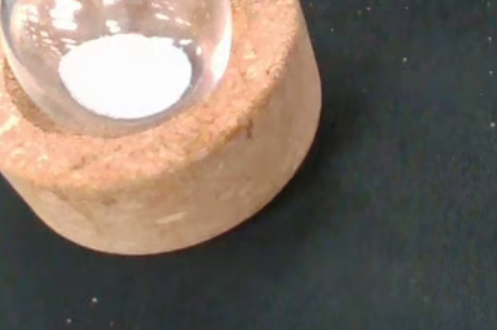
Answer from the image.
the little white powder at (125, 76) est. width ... 17mm
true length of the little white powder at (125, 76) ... 27mm
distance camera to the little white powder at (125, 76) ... 187mm
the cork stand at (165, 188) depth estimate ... 183mm
